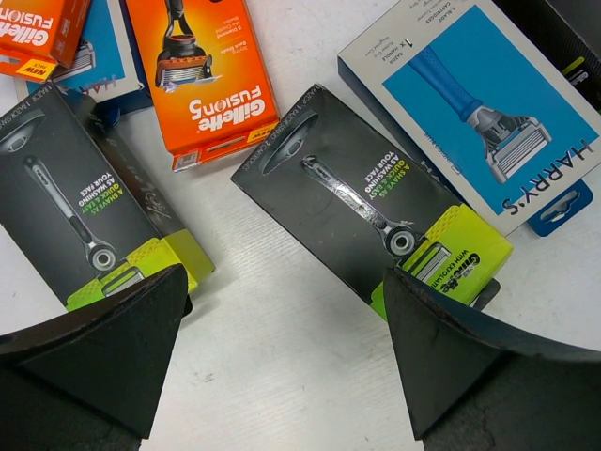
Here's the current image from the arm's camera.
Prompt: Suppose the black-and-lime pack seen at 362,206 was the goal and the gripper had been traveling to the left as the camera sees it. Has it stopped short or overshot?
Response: overshot

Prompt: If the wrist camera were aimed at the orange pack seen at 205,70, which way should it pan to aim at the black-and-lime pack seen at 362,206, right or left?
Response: right

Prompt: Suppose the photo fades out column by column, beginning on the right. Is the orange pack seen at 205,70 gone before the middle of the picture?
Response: no

